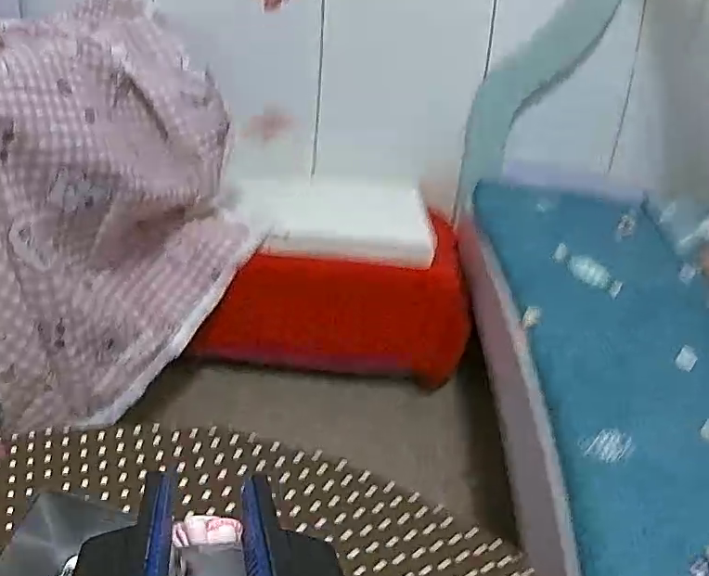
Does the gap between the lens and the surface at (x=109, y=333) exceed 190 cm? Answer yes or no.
no
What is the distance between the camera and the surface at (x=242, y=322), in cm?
125.1 cm
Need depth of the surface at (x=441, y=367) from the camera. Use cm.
135.3 cm
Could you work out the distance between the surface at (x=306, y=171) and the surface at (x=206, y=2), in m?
0.494 m
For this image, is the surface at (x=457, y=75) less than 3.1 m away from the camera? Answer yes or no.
yes
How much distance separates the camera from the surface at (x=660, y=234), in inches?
53.6 in
